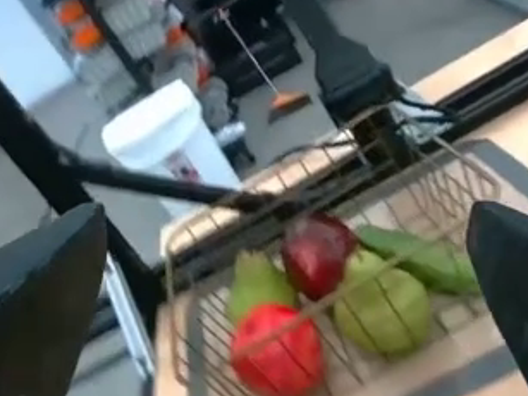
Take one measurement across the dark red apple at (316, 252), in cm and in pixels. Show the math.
True size ≈ 7.7 cm
Endpoints: (290, 279), (345, 225)
Size in pixels = √((345 - 290)² + (279 - 225)²) = 77 px
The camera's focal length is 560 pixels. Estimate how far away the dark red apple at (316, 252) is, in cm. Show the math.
Distance = focal length × true size / size in pixels = 560 × 7.7 / 77 = 56.0 cm
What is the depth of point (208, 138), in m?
2.463
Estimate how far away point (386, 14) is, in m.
3.504
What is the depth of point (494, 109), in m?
0.668
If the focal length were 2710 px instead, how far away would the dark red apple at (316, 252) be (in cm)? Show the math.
Distance = focal length × true size / size in pixels = 2710 × 7.7 / 77 = 271.0 cm
